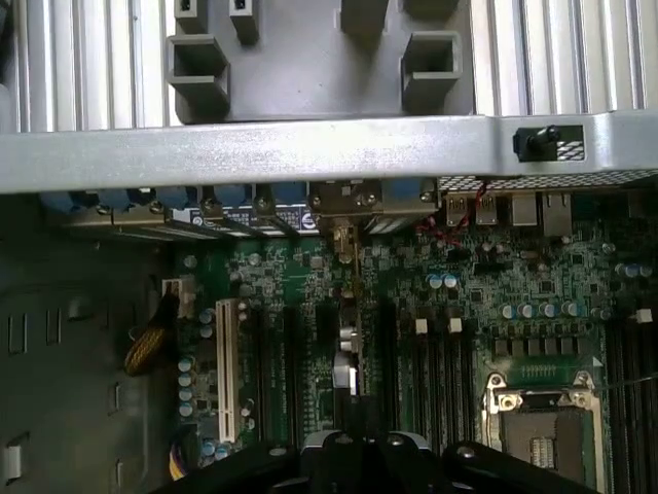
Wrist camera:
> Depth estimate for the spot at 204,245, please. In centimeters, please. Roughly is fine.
26 centimeters
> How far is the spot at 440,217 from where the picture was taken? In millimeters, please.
251 millimeters
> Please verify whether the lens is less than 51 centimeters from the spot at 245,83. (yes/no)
yes
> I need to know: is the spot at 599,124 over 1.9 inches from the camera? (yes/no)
yes
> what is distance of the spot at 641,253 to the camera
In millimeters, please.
260 millimeters
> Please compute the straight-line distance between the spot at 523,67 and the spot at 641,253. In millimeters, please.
150 millimeters
